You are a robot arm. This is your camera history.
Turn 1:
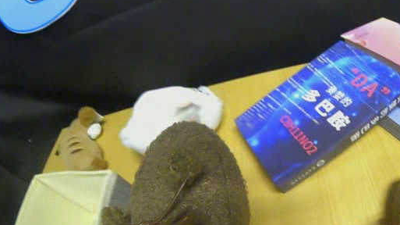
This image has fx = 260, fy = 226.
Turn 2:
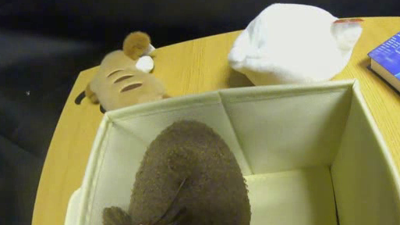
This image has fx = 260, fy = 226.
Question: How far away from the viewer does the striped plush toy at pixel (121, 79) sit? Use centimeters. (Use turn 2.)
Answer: 43.5

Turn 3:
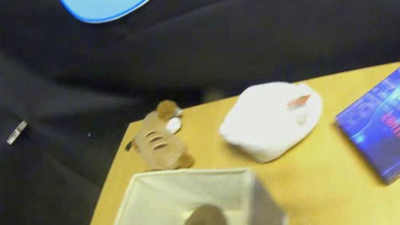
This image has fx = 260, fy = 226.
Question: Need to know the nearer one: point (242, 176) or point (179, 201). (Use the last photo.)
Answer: point (242, 176)

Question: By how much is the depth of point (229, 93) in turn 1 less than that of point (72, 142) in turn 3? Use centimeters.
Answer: 31.5

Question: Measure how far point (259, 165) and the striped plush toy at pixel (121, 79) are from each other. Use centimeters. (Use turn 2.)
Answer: 29.7

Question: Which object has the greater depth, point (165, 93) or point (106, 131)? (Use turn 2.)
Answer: point (165, 93)

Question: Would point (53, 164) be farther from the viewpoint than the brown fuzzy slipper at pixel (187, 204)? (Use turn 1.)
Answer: Yes

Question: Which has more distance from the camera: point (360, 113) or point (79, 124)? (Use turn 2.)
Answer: point (79, 124)

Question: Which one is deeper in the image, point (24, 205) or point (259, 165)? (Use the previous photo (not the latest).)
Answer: point (24, 205)

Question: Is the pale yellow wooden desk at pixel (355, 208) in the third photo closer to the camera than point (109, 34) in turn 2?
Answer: Yes

